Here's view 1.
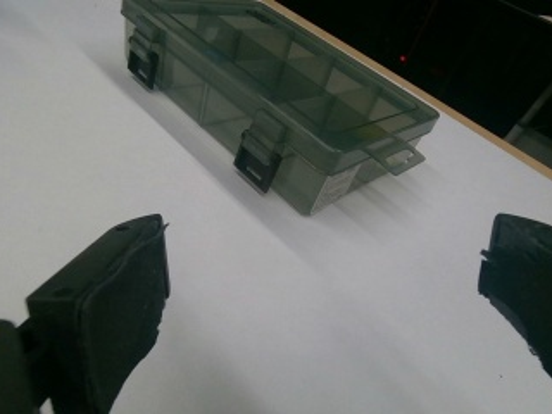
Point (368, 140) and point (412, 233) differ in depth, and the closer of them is point (368, 140).
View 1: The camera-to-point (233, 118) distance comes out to 0.22 metres.
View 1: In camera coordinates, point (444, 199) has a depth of 0.27 metres.
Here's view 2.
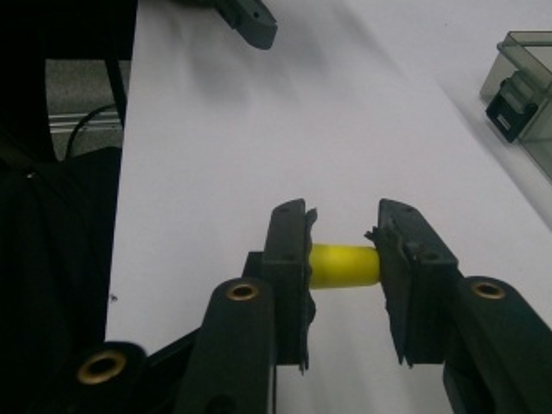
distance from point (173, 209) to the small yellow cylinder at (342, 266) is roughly 0.10 metres
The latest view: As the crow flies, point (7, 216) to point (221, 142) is 0.15 metres.
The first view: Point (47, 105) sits 0.22 metres from the camera.
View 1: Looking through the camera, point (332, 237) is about 0.20 metres away.
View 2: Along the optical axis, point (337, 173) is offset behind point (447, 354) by 0.12 metres.
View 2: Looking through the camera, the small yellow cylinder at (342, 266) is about 0.08 metres away.
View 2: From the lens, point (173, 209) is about 0.17 metres away.
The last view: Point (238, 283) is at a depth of 0.07 metres.
